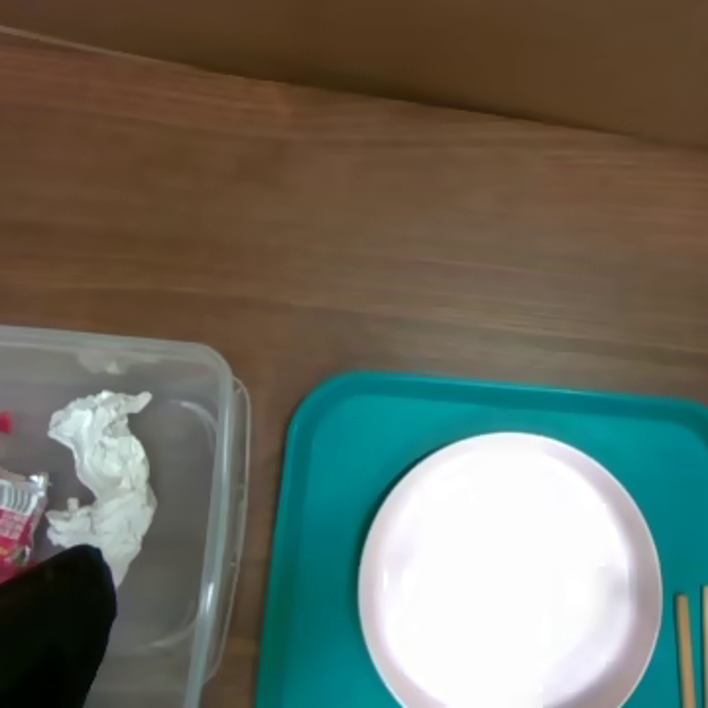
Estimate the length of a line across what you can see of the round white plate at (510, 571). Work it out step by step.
Real size: about 18.6 cm
Edges: (358, 570), (659, 570)
Size in pixels = 659 - 358 = 301 px
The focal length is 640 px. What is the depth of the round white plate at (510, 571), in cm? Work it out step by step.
Depth = focal length * real size / size in pixels = 640 * 18.6 / 301 = 39.5 cm
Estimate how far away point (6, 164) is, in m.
0.437
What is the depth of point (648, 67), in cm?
40.9
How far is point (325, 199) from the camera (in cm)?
45.1
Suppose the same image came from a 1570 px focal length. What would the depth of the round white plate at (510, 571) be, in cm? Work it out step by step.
Depth = focal length * real size / size in pixels = 1570 * 18.6 / 301 = 97.0 cm
